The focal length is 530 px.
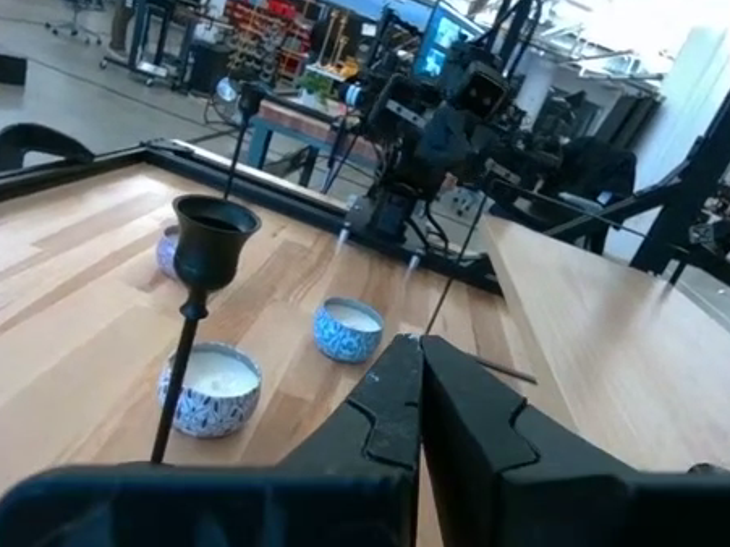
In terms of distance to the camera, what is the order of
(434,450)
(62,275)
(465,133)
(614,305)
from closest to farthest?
(434,450) → (614,305) → (62,275) → (465,133)

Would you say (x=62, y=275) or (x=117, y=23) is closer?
(x=62, y=275)

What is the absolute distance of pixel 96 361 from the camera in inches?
14.18

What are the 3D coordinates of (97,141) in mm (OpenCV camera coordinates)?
(-1730, -854, 3390)

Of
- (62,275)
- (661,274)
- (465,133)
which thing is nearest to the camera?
(62,275)

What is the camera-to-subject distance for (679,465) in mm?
190

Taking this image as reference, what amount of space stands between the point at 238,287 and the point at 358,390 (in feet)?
1.519

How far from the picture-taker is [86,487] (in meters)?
0.035

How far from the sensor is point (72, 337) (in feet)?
1.225

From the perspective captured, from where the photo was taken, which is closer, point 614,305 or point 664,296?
point 614,305

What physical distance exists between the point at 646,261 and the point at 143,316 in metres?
0.672

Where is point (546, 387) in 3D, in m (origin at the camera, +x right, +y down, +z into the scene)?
(0.078, 0.049, 0.225)

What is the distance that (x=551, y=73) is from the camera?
3873mm

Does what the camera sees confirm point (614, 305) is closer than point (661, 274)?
Yes

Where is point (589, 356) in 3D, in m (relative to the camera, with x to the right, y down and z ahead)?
(0.111, 0.041, 0.257)

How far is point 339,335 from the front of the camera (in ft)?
1.497

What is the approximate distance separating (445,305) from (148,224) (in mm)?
365

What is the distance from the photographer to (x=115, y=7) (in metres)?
4.824

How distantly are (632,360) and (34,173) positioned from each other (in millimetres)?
589

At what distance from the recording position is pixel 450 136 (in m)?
0.555

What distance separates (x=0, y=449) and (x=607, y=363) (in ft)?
1.044

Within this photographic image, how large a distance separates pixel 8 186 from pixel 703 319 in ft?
2.132

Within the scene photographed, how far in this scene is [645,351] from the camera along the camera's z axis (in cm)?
29.3
